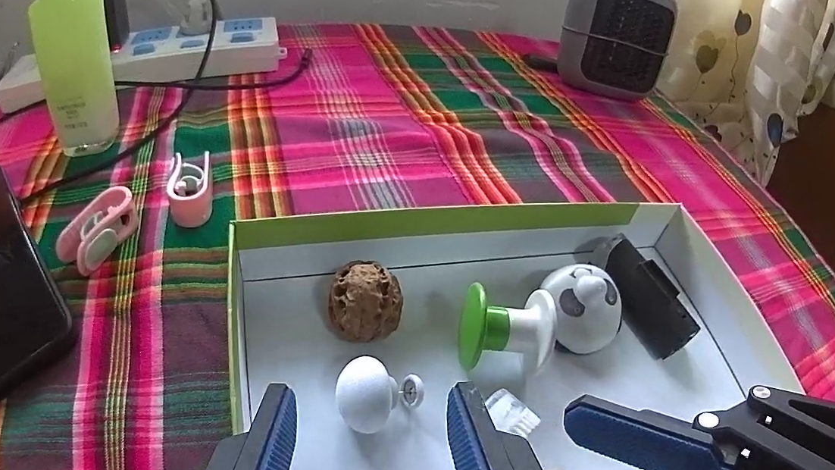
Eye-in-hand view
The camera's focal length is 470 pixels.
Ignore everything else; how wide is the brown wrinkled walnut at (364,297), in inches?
about 1.1 inches
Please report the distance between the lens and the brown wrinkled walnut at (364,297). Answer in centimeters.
about 16.7 centimeters
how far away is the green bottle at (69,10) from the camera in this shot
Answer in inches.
about 7.4 inches
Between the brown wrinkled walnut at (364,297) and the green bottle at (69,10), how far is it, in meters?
about 0.228 meters
